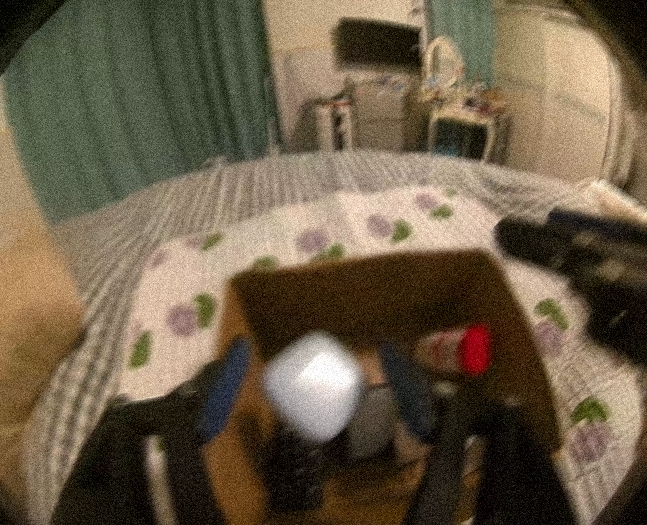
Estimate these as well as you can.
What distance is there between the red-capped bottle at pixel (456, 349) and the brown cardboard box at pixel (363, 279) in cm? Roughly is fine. 9
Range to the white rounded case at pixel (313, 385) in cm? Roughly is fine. 9
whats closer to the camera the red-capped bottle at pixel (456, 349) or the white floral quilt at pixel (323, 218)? red-capped bottle
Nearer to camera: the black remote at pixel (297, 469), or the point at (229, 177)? black remote at pixel (297, 469)
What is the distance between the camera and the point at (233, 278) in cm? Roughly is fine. 17
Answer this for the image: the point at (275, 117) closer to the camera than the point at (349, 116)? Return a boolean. False
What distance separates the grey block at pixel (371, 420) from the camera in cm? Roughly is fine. 16
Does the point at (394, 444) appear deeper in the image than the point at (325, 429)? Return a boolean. True
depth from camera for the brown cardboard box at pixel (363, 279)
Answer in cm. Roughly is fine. 19
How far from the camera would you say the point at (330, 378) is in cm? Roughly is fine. 9
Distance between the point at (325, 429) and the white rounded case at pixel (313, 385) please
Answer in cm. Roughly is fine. 2
